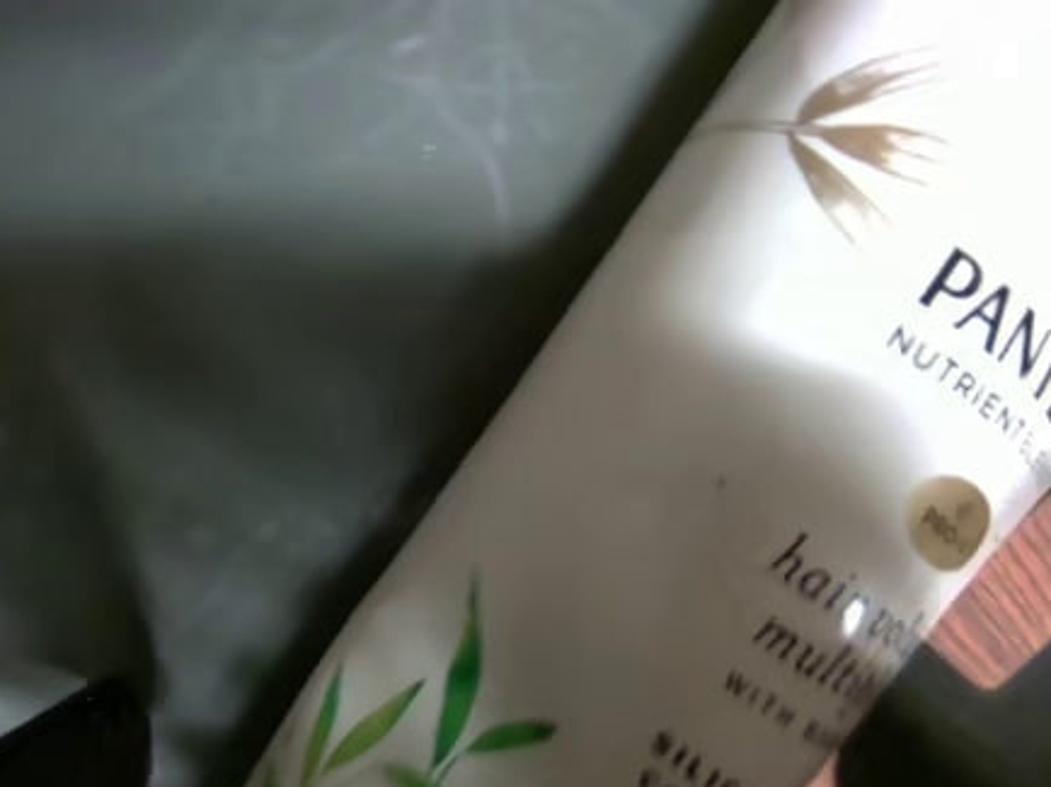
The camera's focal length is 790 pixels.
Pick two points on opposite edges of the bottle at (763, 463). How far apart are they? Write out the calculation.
True span ≈ 4.6 cm
Opposite edges: (563, 323), (952, 595)
Span in pixels = √((952 − 563)² + (595 − 323)²) = 475 px
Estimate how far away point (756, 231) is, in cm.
6.8
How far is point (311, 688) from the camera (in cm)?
9.3
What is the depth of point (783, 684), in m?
0.07
